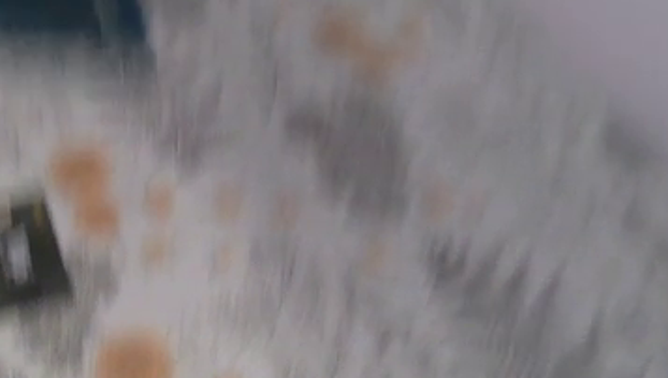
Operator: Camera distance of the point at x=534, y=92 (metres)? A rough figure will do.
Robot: 0.63 m
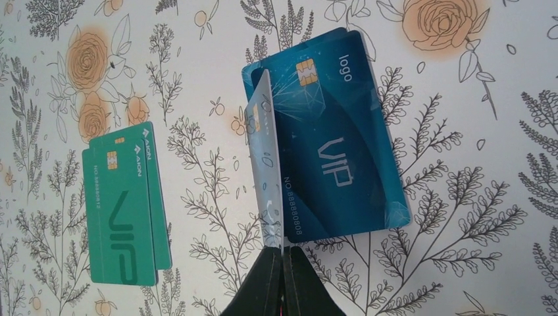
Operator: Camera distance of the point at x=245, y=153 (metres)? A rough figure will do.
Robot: 0.14 m
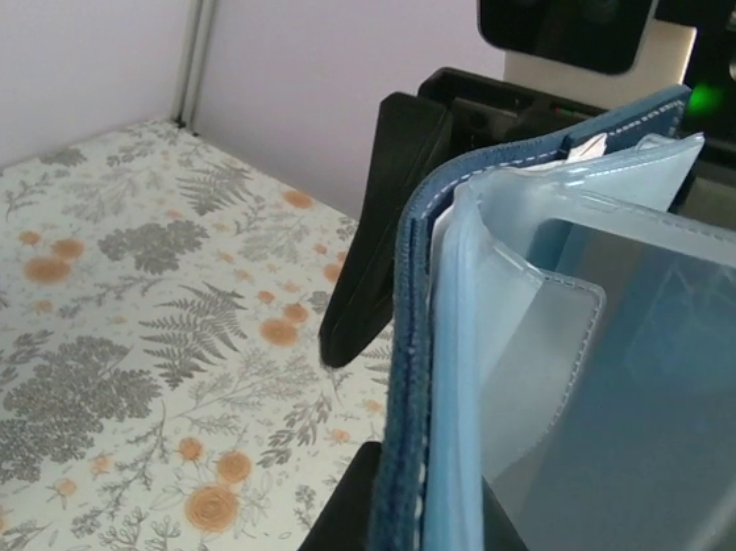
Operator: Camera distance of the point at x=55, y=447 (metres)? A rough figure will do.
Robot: 0.45 m
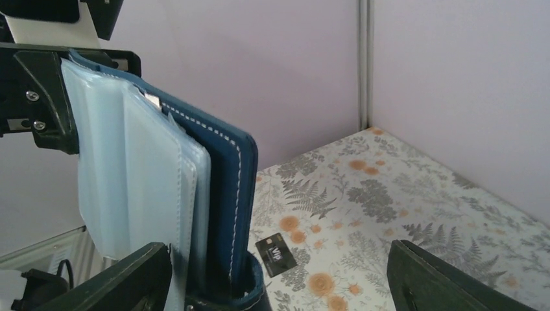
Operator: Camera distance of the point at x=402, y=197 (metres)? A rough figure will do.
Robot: 0.58 m
